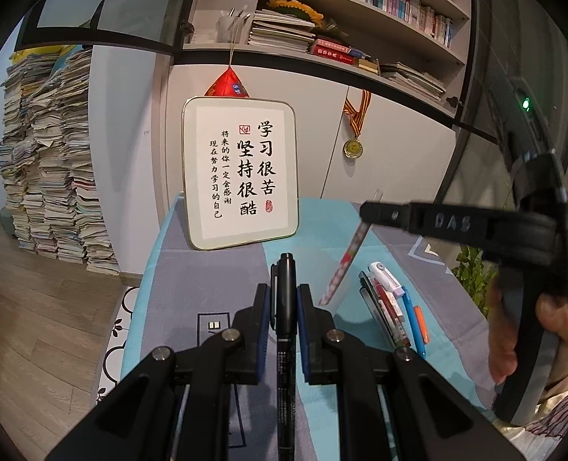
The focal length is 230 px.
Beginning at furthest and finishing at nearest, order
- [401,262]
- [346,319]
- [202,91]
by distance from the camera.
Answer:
1. [202,91]
2. [401,262]
3. [346,319]

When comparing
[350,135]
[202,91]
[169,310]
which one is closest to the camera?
[169,310]

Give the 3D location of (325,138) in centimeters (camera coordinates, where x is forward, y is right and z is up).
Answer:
(64.7, 12.6, 28.1)

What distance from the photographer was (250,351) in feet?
0.238

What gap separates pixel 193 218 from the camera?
0.321 metres

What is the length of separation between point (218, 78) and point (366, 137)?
476 mm

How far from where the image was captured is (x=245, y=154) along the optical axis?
1.117 ft

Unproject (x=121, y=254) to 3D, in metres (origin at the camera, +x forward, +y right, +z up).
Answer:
(0.713, -0.624, -0.089)

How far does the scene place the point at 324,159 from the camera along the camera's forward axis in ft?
2.254

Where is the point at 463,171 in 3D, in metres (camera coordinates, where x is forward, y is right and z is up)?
(0.735, 0.772, 0.261)

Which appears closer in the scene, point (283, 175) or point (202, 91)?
point (283, 175)

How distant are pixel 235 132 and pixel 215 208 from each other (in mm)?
123

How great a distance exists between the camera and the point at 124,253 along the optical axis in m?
0.711

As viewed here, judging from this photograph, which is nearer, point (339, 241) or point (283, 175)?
point (283, 175)

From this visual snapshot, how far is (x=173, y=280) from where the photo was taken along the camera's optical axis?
27.8 centimetres

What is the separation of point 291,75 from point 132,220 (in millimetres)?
664

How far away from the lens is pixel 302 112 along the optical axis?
1.941 feet

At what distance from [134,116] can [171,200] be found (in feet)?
1.008

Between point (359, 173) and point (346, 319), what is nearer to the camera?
point (346, 319)

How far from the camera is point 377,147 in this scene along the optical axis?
678 millimetres

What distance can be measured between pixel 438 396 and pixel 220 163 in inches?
13.80

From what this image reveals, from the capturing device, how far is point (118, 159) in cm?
51.3

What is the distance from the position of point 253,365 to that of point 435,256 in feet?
1.706
